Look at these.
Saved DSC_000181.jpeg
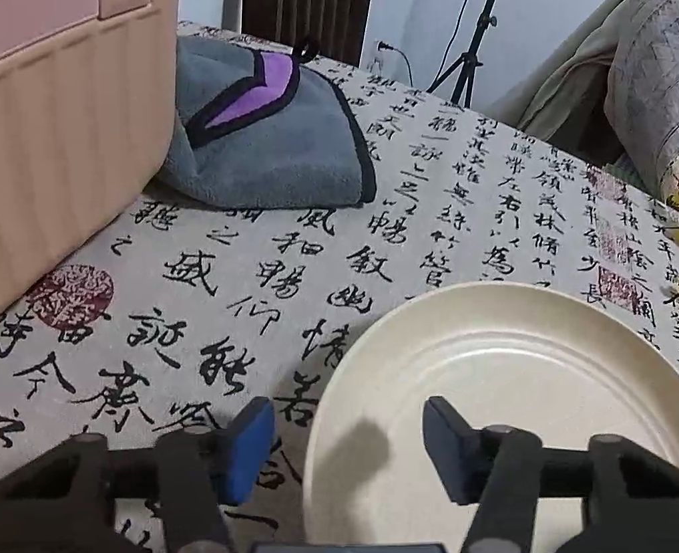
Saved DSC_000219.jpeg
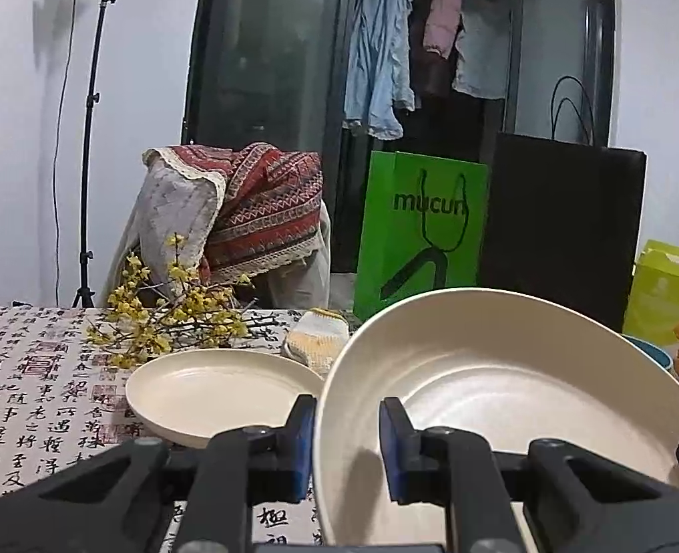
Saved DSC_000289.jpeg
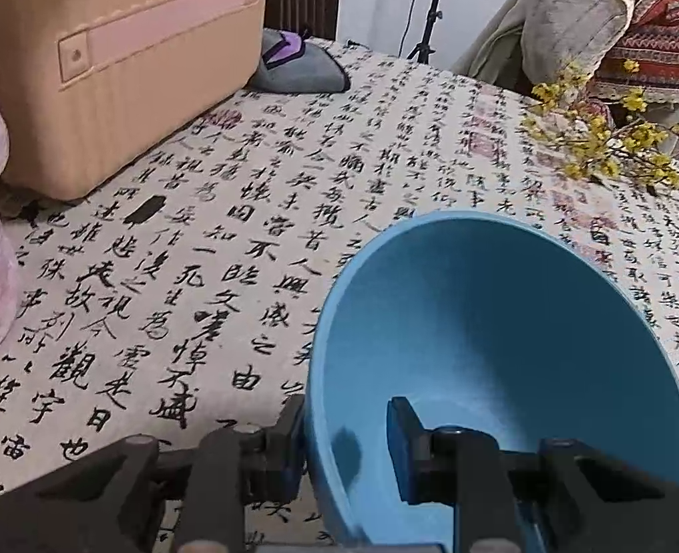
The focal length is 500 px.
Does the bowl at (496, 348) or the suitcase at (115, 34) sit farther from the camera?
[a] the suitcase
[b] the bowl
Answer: a
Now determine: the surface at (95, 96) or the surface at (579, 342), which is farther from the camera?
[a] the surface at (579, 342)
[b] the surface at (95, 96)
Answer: b
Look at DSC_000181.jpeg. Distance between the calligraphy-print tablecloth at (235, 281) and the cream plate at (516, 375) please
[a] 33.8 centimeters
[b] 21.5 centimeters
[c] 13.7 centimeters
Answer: c
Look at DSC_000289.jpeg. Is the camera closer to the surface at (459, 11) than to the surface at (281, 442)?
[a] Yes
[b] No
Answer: b
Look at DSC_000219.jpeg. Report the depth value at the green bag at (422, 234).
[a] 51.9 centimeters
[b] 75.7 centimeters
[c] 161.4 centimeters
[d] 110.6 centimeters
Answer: b
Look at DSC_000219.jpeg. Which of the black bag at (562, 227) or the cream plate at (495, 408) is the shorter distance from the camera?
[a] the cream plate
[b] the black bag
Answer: a
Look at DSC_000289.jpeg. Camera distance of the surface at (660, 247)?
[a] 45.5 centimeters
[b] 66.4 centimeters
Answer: a
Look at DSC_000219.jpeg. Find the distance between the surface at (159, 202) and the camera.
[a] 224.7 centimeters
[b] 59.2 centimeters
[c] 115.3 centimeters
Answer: c
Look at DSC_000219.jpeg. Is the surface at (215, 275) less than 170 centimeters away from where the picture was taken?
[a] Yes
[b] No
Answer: a
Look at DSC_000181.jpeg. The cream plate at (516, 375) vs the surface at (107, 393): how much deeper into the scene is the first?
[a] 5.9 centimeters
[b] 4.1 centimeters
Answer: b
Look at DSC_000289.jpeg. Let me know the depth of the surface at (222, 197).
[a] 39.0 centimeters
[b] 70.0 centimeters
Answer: a
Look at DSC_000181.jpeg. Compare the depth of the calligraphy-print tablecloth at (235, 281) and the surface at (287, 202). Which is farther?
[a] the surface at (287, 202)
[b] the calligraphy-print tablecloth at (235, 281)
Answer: a
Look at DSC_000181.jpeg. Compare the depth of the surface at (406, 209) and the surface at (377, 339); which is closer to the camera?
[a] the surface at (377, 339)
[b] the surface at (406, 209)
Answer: a
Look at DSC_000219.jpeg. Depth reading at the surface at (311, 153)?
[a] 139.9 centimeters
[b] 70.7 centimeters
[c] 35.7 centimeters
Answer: a
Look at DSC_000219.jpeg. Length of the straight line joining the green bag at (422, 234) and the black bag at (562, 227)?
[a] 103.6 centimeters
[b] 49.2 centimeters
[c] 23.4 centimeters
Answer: c
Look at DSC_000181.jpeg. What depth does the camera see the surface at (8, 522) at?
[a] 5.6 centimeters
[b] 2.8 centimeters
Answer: a
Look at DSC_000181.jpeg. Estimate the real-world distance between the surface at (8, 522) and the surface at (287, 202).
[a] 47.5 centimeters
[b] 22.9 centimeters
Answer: b
